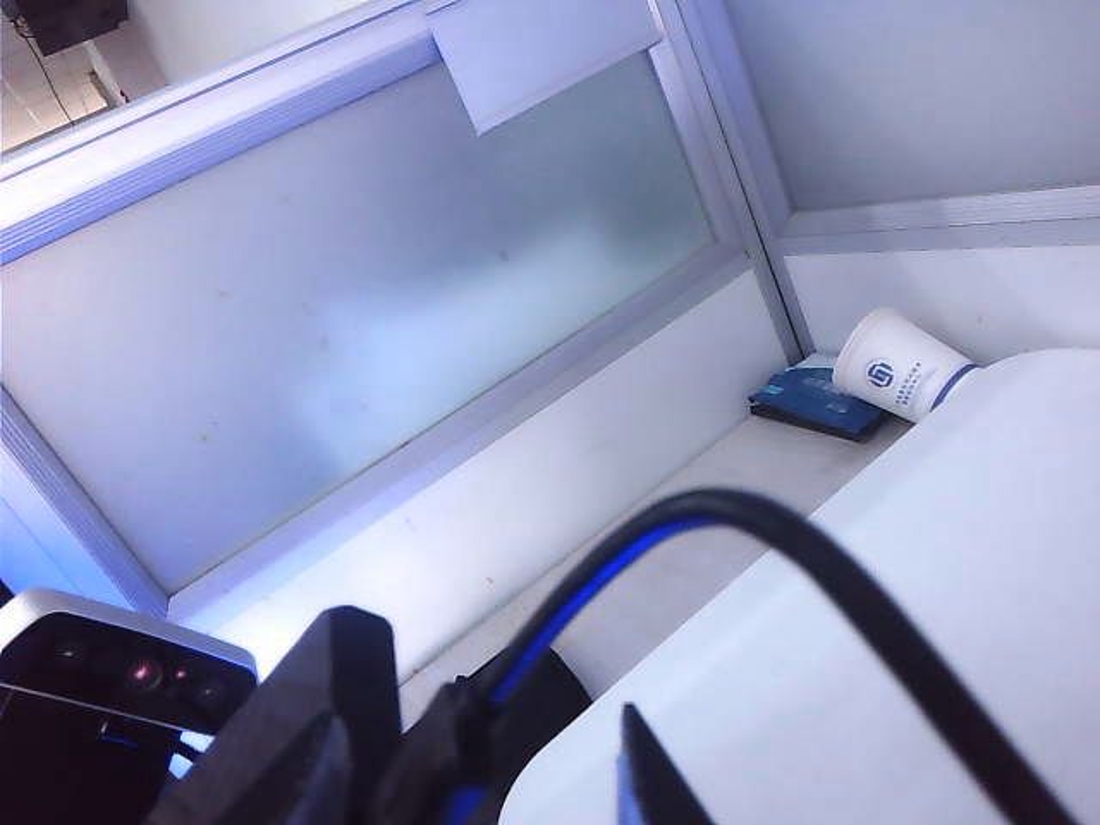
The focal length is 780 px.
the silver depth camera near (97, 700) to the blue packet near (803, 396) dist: 59 centimeters
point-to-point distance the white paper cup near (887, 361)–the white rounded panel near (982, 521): 19 centimeters
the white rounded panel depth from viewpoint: 42 centimeters
